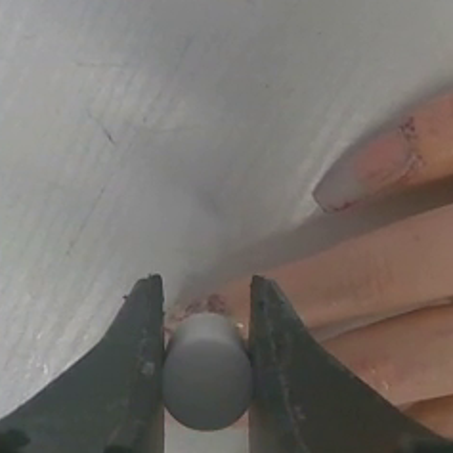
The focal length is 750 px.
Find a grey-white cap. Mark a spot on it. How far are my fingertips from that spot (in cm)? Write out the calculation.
Where the fingertips would meet: pixel (211, 299), depth: about 14.9 cm
Grey-white cap: pixel (209, 377), depth: about 12.0 cm
Forward = object depth - fingertip depth = 12.0 - 14.9 = -2.9 cm
Right of the fingertips: about 0.0 cm
Down from the fingertips: about 0.9 cm
Distance = sqrt(forward^2 + right^2 + down^2) = sqrt((-2.9)^2 + 0.0^2 + 0.9^2) = 3.0 cm
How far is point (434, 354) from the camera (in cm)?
14.9
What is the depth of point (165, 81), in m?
0.17
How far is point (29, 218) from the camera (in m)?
0.17
